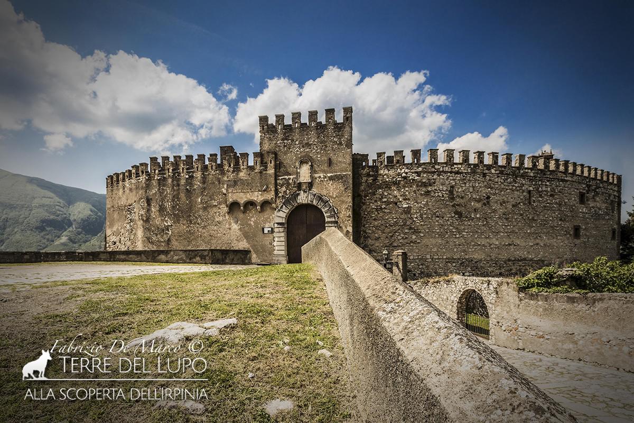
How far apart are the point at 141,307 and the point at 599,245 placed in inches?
1074

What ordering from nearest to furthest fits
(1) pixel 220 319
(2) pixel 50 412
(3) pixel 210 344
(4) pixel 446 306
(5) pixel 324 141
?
(2) pixel 50 412 → (3) pixel 210 344 → (1) pixel 220 319 → (4) pixel 446 306 → (5) pixel 324 141

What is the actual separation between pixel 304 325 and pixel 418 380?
2.73m

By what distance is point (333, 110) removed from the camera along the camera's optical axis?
1636 centimetres

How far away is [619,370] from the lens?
26.6 feet

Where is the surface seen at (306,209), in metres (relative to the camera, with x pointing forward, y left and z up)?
(17.20, 0.61, 0.10)

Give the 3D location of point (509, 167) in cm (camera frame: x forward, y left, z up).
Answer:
(1844, -1158, 263)

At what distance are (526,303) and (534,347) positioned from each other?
4.56 feet

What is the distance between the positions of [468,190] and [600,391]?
41.3 ft

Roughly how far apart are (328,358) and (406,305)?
1.44 metres

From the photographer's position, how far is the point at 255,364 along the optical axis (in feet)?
10.9

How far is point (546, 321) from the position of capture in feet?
32.6

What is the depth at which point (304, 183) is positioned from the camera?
16.8m

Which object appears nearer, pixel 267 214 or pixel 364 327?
pixel 364 327

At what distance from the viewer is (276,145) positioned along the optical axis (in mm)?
17156

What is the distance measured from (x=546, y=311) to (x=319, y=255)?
312 inches

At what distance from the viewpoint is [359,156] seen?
60.4ft

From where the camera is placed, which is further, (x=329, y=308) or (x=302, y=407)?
(x=329, y=308)

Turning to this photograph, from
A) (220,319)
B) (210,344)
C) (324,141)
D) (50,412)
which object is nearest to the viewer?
(50,412)

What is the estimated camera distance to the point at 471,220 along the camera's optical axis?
18.0 m

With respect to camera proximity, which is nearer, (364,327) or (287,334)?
(364,327)

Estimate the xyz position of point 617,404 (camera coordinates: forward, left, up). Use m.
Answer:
(6.36, -6.26, -4.02)

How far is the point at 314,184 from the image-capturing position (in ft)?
55.0
